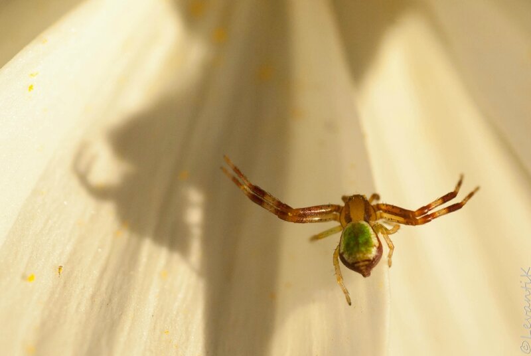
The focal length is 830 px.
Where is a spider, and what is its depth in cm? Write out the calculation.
Pixel: (350, 221)
Edges: (223, 171), (458, 209)
Apparent span = sqrt((458 - 223)^2 + (209 - 171)^2) = 238 px
Physical span: about 1.4 cm
Depth = focal length * physical span / apparent span = 830 * 1.4 / 238 = 4.9 cm
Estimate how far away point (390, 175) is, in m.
0.047
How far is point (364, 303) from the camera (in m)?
0.044
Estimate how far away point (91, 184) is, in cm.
4.4
